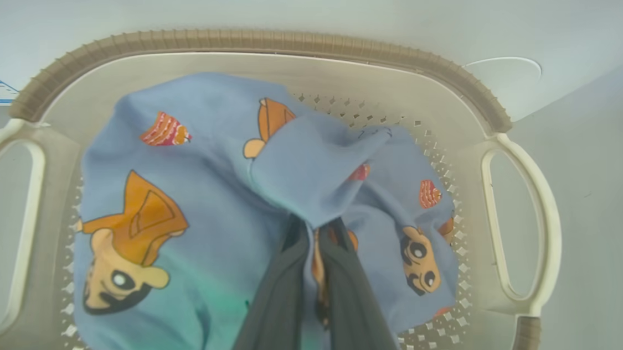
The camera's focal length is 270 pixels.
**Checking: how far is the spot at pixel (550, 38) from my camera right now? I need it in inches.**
6 in.

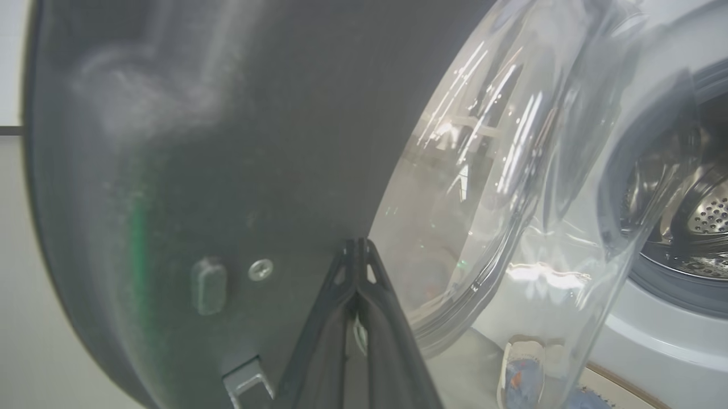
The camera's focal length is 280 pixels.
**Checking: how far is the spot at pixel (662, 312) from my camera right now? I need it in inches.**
14 in.

